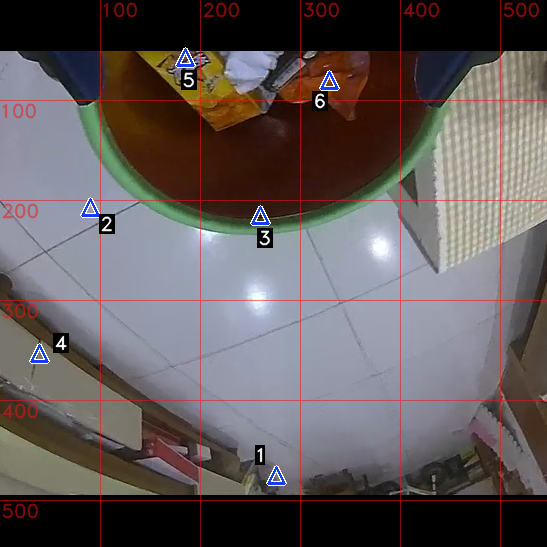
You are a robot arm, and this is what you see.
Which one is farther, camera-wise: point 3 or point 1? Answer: Point 1.
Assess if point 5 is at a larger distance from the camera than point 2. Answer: No.
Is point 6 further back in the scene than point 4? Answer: No.
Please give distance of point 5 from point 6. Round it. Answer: 5 in.
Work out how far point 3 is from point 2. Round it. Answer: 25 in.
